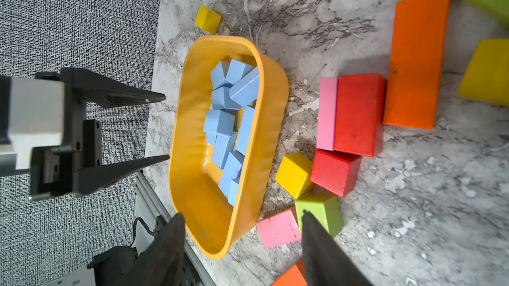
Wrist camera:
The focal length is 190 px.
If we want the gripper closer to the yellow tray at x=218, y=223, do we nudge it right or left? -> Left
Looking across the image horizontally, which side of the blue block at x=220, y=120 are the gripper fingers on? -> Right
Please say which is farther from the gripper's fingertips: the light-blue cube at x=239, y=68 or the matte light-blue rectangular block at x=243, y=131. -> The light-blue cube
